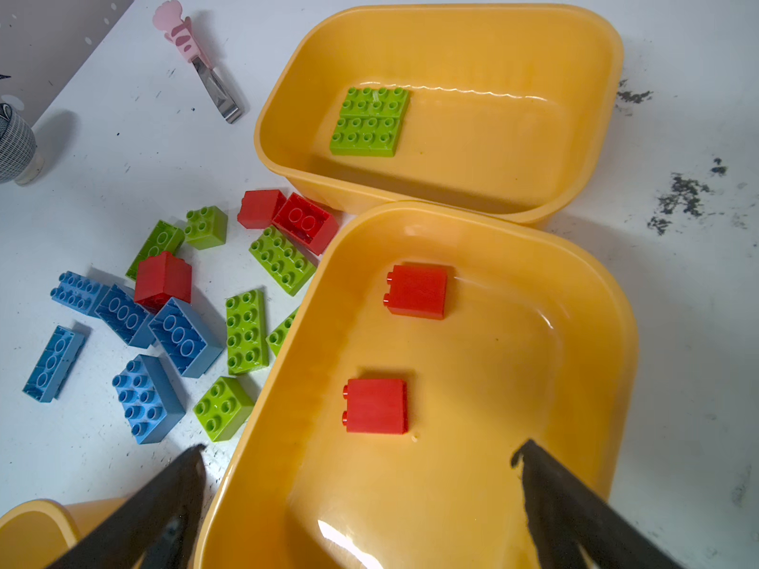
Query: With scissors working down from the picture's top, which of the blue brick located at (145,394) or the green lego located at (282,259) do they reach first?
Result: the green lego
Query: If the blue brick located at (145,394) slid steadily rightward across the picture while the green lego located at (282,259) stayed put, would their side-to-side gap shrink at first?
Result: yes
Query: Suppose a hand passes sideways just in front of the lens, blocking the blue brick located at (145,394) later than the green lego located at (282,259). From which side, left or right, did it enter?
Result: right
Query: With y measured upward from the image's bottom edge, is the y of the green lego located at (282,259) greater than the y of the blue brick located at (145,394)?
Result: yes
